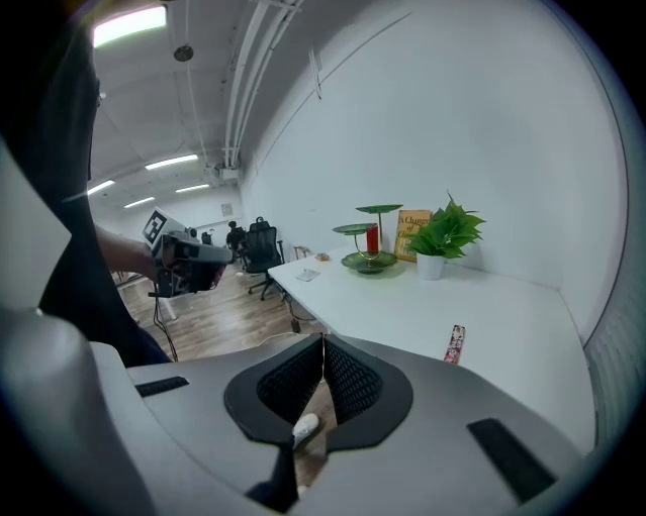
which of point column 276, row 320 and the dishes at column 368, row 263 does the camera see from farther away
The more distant is point column 276, row 320.

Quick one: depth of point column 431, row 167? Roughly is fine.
Somewhere near 538 mm.

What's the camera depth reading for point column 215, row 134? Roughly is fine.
Depth: 2536 mm.

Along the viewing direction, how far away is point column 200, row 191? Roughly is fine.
4227 mm.

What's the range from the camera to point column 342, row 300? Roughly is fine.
The depth is 463 mm.

